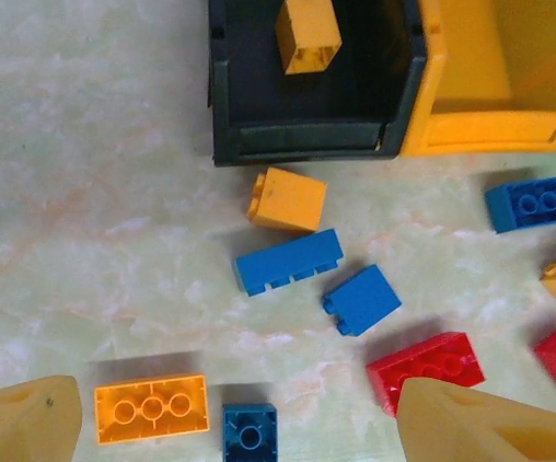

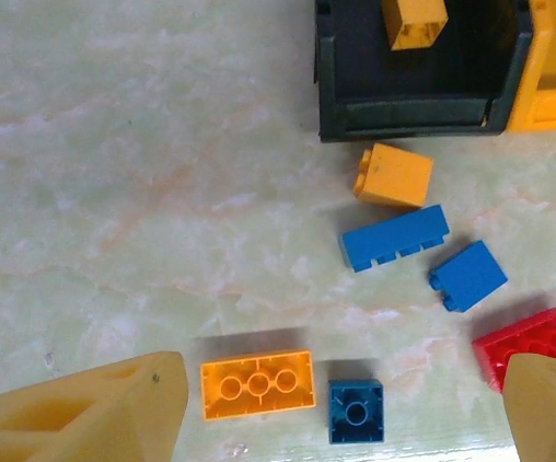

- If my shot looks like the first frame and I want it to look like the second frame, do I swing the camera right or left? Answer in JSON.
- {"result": "left"}
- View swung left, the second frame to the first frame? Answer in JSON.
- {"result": "no"}
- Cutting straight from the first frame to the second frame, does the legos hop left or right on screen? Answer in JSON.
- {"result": "right"}
